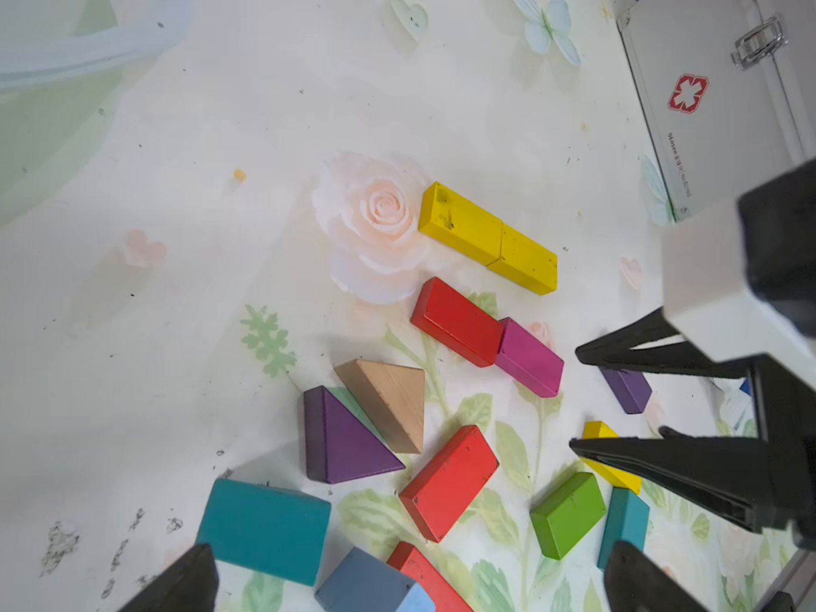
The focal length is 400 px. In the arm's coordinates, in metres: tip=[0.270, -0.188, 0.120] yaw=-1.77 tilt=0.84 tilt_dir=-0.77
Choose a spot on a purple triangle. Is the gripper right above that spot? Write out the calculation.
Purple triangle: pixel (337, 444)
Going straight down, the gripper lands at: (316, 513)
Gap right in the image: about 0.011 m
Gap up in the image: about 0.026 m
Image right, in the arm's axes = (cos(yaw), sin(yaw)) = (cos(-1.77), sin(-1.77)) = (-0.198, -0.980)
Image up, in the arm's axes = (-sin(yaw), cos(yaw)) = (0.980, -0.198)
Move = gap right * image right + gap up * image up = 0.011 * (-0.198, -0.980) + 0.026 * (0.980, -0.198) = (0.023, -0.016) m
New position = tip + move = (0.270, -0.188) + (0.023, -0.016) = (0.293, -0.204) m
Length of the move = sqrt(0.023^2 + (-0.016)^2) = 0.028 m
Lined up (within 0.02 m)? 0.028 >= 0.02, so no
